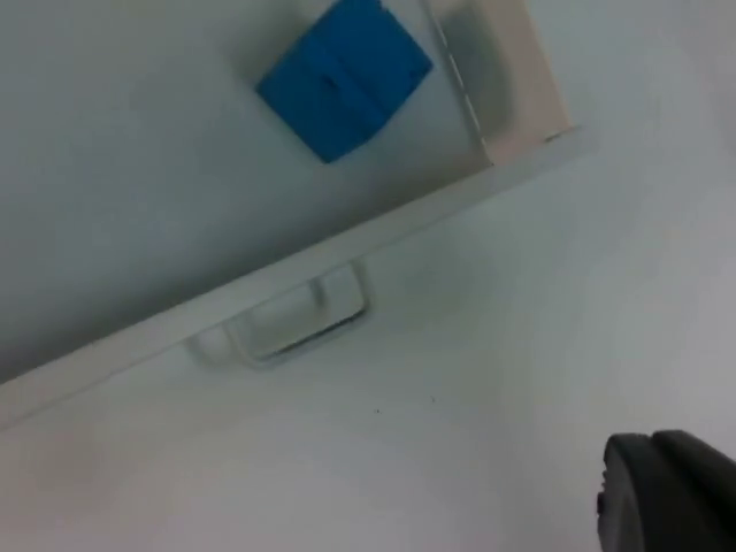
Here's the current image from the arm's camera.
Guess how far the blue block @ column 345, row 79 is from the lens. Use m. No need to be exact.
0.31 metres.
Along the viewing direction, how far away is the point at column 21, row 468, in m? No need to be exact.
0.27 metres.
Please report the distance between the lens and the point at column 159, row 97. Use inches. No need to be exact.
13 inches.
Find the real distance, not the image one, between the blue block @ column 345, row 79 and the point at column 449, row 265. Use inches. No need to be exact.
5 inches.
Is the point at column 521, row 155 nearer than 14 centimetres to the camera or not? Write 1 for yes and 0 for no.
0
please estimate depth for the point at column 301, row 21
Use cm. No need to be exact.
37 centimetres.
